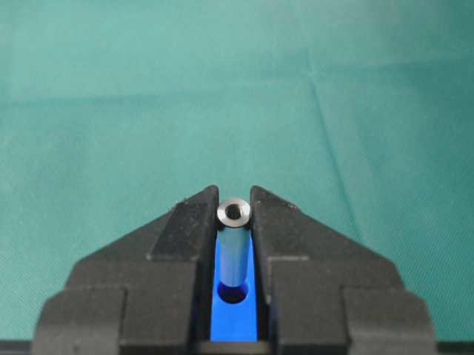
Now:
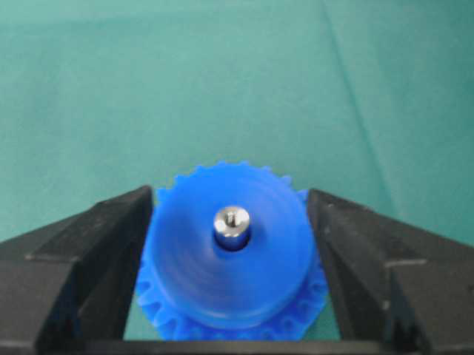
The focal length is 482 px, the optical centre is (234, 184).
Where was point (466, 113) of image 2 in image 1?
[432, 181]
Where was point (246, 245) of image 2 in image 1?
[243, 296]
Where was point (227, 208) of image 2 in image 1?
moved
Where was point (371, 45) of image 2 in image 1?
[352, 120]
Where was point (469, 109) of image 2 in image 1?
[434, 178]
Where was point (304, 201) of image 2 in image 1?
moved
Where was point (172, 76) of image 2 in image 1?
[182, 146]
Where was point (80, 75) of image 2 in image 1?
[104, 144]
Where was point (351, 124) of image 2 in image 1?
[334, 190]
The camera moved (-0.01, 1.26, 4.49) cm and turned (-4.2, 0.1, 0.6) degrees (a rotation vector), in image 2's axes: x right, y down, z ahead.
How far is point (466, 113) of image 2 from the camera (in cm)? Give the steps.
Same point in image 1: (432, 181)
Lens distortion: small
Corrected for the turn = (432, 181) rotated by (4.2, -0.1, -0.6) degrees = (431, 144)
Parallax in x = 431 - 466 = -35 px
Pixels from centre = 431 - 234 = 197 px
Depth = (focal length * move right - pixels from centre * move ahead) / parallax = (482 * (-0.01) - 197 * 4.49) / (-35) = (-4.82 - 884.53) / (-35) = -889.35 / (-35) = 25.4 cm
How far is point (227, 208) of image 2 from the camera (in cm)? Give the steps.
Same point in image 1: it moved, so can't triangulate
Estimated depth: about 16.9 cm
